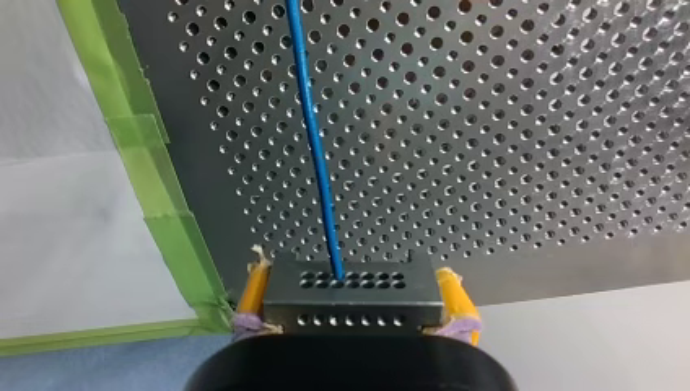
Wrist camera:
Prompt: the camera and the perforated table seen at column 503, row 129 more than 20 cm apart?
a. No
b. Yes
Response: b.

Prompt: How far from the point at column 518, row 184 is the perforated table seen at column 503, row 129?
a. 5.3 cm
b. 2.5 cm
Response: a.

Prompt: In the actual world, the point at column 137, row 254 is how far from the point at column 532, row 157?
a. 35.3 cm
b. 19.9 cm
c. 11.2 cm
d. 62.7 cm
Response: a.

Prompt: I need to know which is nearer the camera, the point at column 69, row 23 or the point at column 137, row 254.
a. the point at column 137, row 254
b. the point at column 69, row 23
Response: b.

